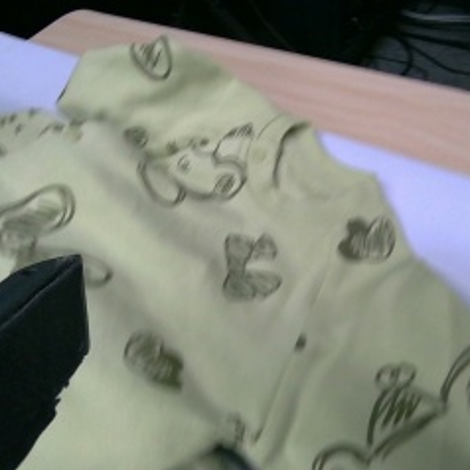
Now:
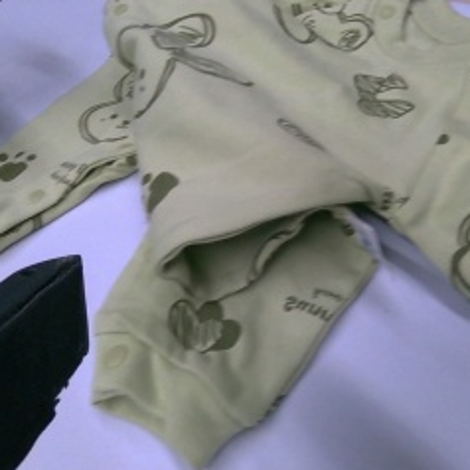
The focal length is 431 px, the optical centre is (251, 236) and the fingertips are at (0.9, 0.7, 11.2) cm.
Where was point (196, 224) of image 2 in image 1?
out of view
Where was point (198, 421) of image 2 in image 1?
out of view
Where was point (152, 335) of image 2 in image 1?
out of view
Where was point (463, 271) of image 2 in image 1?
out of view
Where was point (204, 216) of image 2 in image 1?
out of view
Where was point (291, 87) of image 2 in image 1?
[154, 270]
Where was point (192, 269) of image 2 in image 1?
out of view
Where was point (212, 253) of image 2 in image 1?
out of view
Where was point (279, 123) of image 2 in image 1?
[126, 353]
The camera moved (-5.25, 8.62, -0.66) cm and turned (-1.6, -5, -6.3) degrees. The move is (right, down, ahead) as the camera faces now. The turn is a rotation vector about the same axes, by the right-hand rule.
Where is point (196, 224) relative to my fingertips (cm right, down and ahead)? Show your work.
In image 1: out of view, so can't triangulate
Estimated depth: about 16.0 cm
Right of the camera = (x - centre x) * depth / focal length = (196 - 251) * 16.0 / 431 = -2.0 cm
Down from the camera = (y - centre y) * depth / focal length = (224 - 236) * 16.0 / 431 = -0.4 cm
Offset = (right, down, depth) - fingertips = (-2.0, -0.4, 16.0) - (0.9, 0.7, 11.2) = (-2.9, -1.1, 4.8) cm
Is that point where the fingertips would close? no
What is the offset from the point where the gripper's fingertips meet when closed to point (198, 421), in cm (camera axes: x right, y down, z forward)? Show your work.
In image 1: out of view, so can't triangulate
Estimated depth: about 14.7 cm
Right of the camera = (x - centre x) * depth / focal length = (198 - 251) * 14.7 / 431 = -1.8 cm
Down from the camera = (y - centre y) * depth / focal length = (421 - 236) * 14.7 / 431 = 6.3 cm
Offset = (right, down, depth) - fingertips = (-1.8, 6.3, 14.7) - (0.9, 0.7, 11.2) = (-2.7, 5.6, 3.5) cm
Is that point where the fingertips would close? no
